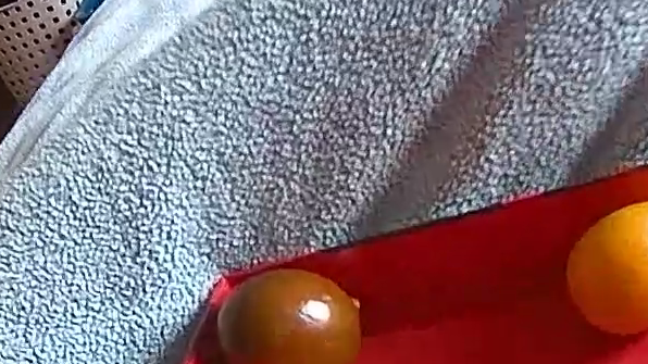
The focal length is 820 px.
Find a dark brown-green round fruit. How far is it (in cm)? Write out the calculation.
Position in the image: (289, 336)
Opposite edges: (213, 343), (362, 343)
Apparent span = 362 - 213 = 149 px
Physical span ≈ 4.2 cm
Distance = focal length · physical span / apparent span = 820 · 4.2 / 149 = 23.1 cm
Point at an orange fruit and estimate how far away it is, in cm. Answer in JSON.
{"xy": [637, 265], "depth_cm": 19.2}
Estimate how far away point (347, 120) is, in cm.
23.5
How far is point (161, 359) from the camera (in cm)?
24.8
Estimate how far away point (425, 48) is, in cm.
22.6
